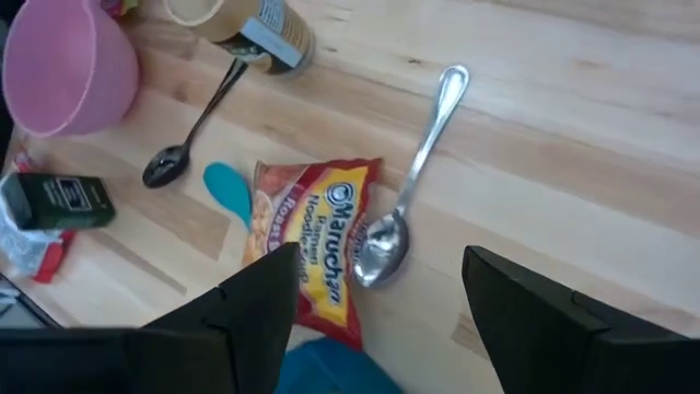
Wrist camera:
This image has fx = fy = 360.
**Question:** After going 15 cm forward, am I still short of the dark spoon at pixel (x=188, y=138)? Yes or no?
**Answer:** yes

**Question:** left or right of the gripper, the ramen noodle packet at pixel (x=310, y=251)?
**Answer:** left

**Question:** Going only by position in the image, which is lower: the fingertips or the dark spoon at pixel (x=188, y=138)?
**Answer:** the fingertips

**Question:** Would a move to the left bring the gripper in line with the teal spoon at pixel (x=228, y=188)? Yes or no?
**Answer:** yes

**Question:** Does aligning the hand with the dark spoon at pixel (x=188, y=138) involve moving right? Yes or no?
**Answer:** no

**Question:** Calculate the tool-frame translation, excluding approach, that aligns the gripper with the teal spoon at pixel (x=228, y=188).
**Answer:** 12.7 cm left; 5.4 cm down

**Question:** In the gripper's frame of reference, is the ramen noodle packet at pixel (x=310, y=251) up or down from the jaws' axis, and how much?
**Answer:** 7.0 cm down

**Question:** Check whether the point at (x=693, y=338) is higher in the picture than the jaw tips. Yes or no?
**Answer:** no

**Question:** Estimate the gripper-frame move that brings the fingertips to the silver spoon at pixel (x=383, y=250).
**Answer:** 1.4 cm right; 7.6 cm down; 14.5 cm forward

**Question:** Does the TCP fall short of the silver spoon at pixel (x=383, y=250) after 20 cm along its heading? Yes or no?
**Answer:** no

